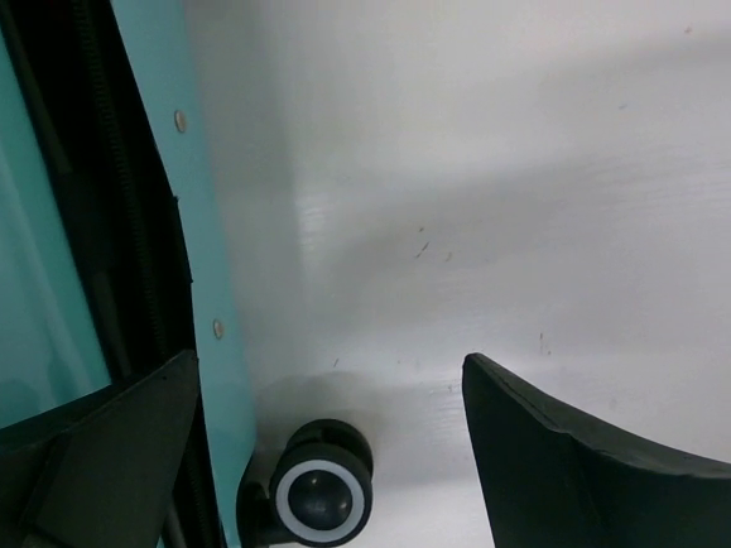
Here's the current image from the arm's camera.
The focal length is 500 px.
Tapping the teal shell at (8,251) on its right edge sends it which way, away from the centre or toward the centre of the image? Answer: away from the centre
To move the view from the black wheel at (322,499) over to the teal shell at (8,251), should the frame pan right or left? Answer: left
